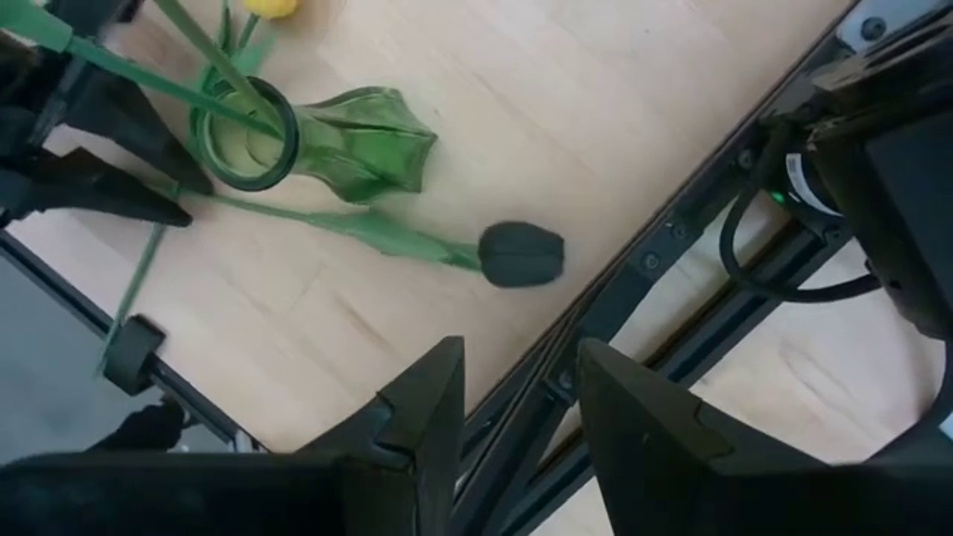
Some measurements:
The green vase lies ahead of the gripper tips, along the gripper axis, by 125mm.
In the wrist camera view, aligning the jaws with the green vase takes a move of 67mm left and 35mm up.
